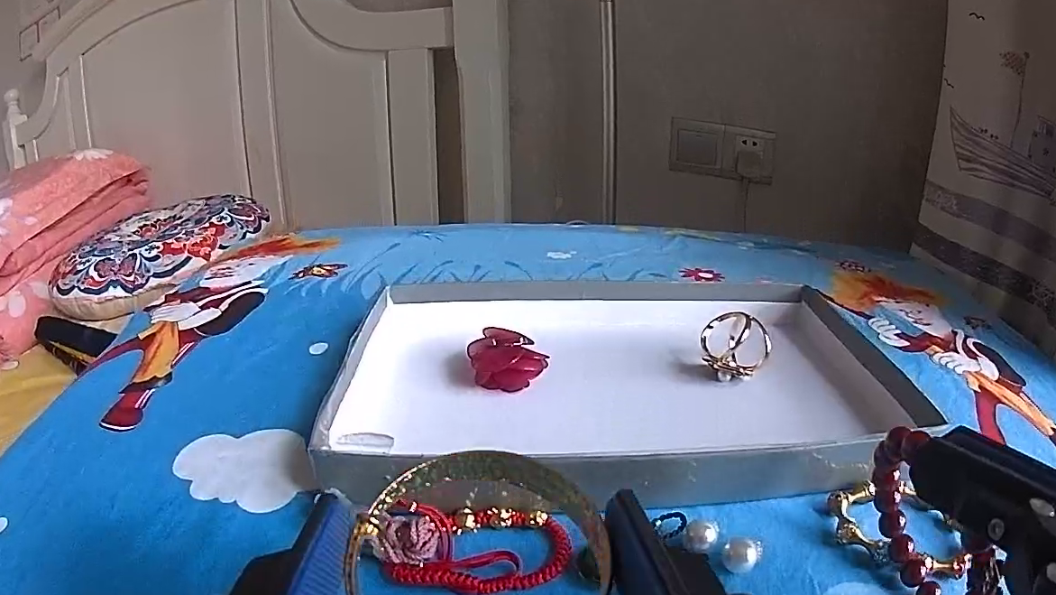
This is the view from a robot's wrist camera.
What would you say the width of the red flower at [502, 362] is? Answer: 3.6 cm
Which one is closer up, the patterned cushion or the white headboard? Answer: The patterned cushion
